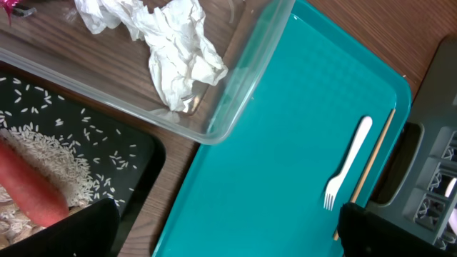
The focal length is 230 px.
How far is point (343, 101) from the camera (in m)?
0.354
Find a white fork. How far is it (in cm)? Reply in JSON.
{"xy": [364, 128], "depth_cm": 36.5}
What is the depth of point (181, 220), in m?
0.300
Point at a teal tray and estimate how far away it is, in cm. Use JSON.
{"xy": [248, 211], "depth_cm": 33.1}
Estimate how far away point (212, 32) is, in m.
0.275
